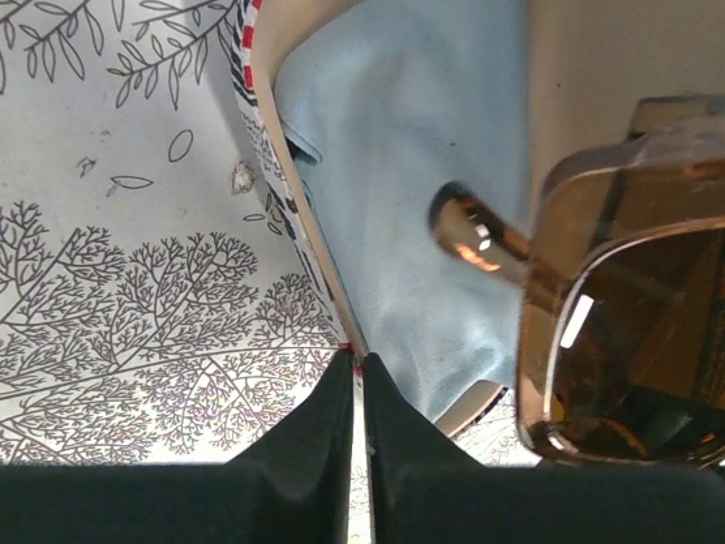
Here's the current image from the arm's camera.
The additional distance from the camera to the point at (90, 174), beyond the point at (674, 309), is 3 cm.
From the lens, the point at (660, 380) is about 8 cm away.
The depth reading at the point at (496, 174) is 15 cm.
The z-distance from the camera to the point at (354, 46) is 12 cm.
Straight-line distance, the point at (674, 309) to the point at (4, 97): 11 cm.
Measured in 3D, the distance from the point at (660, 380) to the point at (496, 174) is 8 cm.
